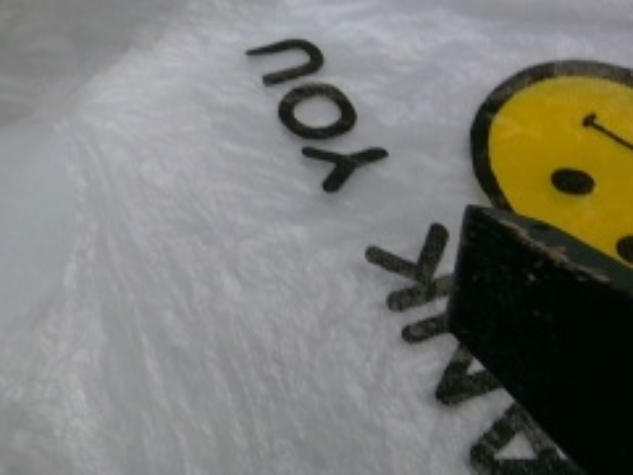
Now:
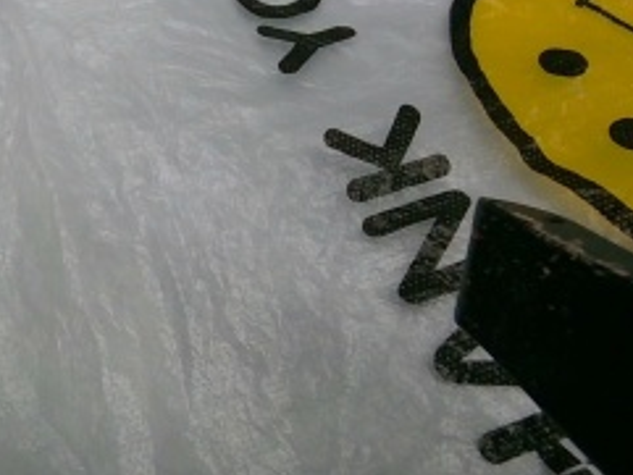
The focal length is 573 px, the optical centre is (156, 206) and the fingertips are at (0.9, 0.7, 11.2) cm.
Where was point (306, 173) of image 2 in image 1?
[351, 286]
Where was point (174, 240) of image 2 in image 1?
[239, 346]
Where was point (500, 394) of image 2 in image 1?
out of view
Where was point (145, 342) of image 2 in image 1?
[220, 440]
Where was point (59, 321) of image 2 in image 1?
[144, 420]
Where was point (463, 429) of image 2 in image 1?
out of view
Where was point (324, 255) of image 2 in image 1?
[369, 361]
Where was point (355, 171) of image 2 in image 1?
[393, 285]
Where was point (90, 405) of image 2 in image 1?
out of view
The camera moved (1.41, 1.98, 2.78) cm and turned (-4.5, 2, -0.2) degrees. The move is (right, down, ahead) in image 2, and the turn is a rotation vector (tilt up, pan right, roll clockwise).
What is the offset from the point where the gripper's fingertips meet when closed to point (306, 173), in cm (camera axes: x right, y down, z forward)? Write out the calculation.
Same point in image 1: (351, 286)
Lens distortion: small
Corrected for the turn = (351, 286) rotated by (4.5, -2, 0.2) degrees = (327, 241)
Disparity in y = 241 - 173 = 68 px
Pixels from centre = 241 - 206 = 35 px
Depth = (focal length · move down - pixels from centre · move ahead) / disparity = (573 · 1.98 - 35 · 2.78) / 68 = (1134.54 - 97.3) / 68 = 1037.24 / 68 = 15.3 cm
Right of the camera = (x - centre x) · depth / focal length = (306 - 156) · 15.3 / 573 = 4.0 cm
Down from the camera = (y - centre y) · depth / focal length = (173 - 206) · 15.3 / 573 = -0.9 cm
Offset = (right, down, depth) - fingertips = (4.0, -0.9, 15.3) - (0.9, 0.7, 11.2) = (3.1, -1.6, 4.1) cm
Between the fingers? no
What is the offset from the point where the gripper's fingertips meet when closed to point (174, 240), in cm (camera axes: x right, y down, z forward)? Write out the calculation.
Same point in image 1: (239, 346)
Lens distortion: small
Corrected for the turn = (239, 346) rotated by (4.5, -2, 0.2) degrees = (217, 299)
Disparity in y = 299 - 240 = 59 px
Pixels from centre = 299 - 206 = 93 px
Depth = (focal length · move down - pixels from centre · move ahead) / disparity = (573 · 1.98 - 93 · 2.78) / 59 = (1134.54 - 258.54) / 59 = 876 / 59 = 14.8 cm
Right of the camera = (x - centre x) · depth / focal length = (174 - 156) · 14.8 / 573 = 0.5 cm
Down from the camera = (y - centre y) · depth / focal length = (240 - 206) · 14.8 / 573 = 0.9 cm
Offset = (right, down, depth) - fingertips = (0.5, 0.9, 14.8) - (0.9, 0.7, 11.2) = (-0.4, 0.2, 3.6) cm
Between the fingers? no
